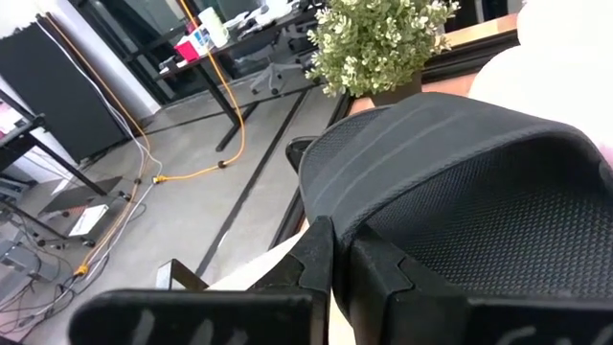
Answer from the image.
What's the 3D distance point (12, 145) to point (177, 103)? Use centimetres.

I get 254.9 cm.

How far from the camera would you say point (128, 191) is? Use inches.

It's 123.5 in away.

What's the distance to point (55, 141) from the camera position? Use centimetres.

Roughly 371.9 cm from the viewpoint.

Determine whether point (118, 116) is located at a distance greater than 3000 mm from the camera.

yep

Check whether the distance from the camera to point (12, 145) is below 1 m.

nope

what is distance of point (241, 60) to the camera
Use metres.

Maybe 3.557 m.

